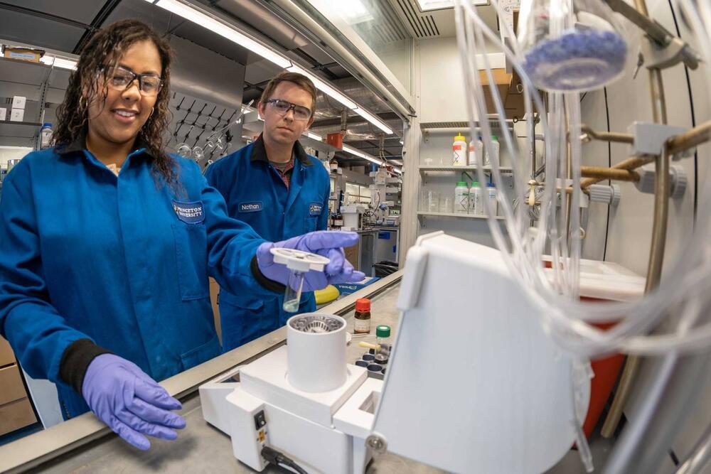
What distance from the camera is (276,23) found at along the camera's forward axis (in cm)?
260

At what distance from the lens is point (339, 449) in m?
0.49

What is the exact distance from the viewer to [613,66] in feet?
0.91

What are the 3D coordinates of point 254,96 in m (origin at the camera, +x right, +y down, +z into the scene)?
(-1.47, -2.06, 4.71)

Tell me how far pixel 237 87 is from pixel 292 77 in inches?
82.2

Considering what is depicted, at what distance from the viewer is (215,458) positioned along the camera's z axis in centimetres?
57

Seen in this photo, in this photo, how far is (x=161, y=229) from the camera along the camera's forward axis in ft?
3.01

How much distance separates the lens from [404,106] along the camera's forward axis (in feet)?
8.26

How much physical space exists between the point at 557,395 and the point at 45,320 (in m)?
0.97

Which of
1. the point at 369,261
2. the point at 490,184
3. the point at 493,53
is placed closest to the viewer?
the point at 493,53

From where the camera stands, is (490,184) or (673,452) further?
(490,184)

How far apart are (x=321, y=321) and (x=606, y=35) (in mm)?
563

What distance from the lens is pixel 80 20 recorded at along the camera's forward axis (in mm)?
2771

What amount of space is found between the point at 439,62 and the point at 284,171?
196 cm

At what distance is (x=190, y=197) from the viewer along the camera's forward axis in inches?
41.1

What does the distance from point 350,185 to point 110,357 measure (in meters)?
9.96

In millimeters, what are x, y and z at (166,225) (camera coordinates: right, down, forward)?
(-547, -33, 931)

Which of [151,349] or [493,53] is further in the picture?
[493,53]

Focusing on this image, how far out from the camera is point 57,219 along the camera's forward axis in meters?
0.80

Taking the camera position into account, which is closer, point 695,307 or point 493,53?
point 695,307

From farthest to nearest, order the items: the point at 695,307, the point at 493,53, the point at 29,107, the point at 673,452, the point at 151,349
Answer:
1. the point at 29,107
2. the point at 493,53
3. the point at 151,349
4. the point at 673,452
5. the point at 695,307

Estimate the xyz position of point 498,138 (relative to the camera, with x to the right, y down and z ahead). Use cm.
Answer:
(111, -77, 251)

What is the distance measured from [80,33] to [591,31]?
13.9 feet
